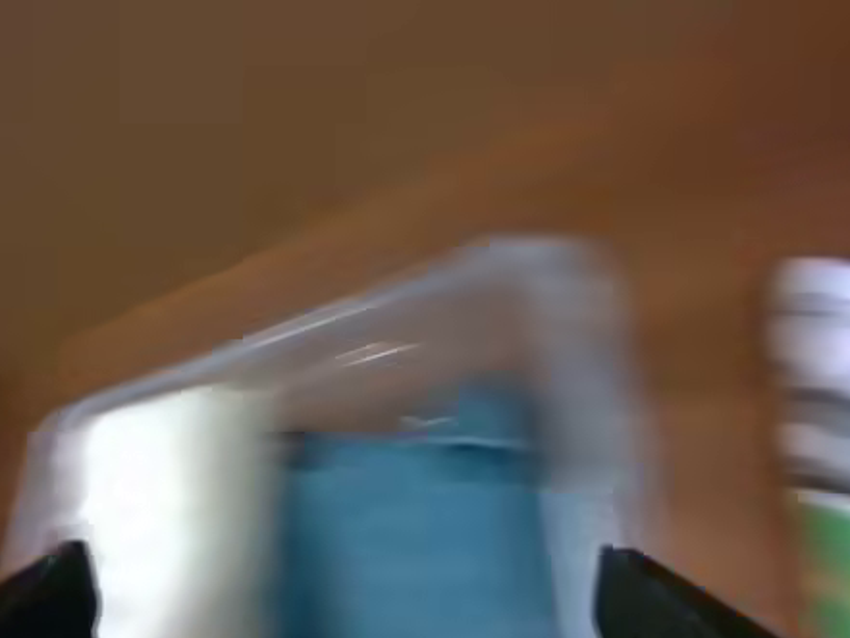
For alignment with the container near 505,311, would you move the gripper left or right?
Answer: Right, I think.
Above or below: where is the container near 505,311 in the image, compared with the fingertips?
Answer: The container near 505,311 appears above the fingertips in the image.
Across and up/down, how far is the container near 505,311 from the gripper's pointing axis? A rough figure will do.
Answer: You'd move 10 cm right and 8 cm down.
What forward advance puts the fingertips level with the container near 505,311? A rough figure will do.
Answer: Approx. 32 cm.
